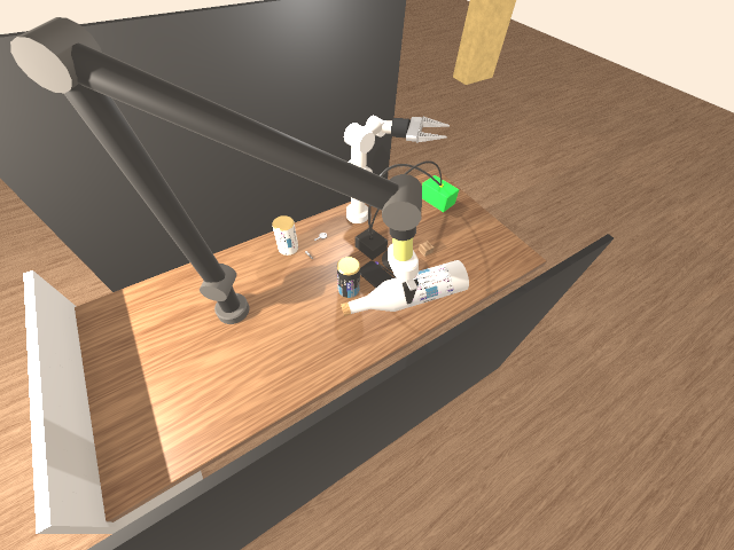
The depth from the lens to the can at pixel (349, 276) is 94.5 cm.
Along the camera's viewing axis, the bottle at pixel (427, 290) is 78.2 cm out.
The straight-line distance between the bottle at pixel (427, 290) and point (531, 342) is 126.8 cm.
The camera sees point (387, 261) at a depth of 112.1 cm.
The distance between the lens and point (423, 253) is 114.2 cm.
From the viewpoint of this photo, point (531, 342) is 177.7 cm away.
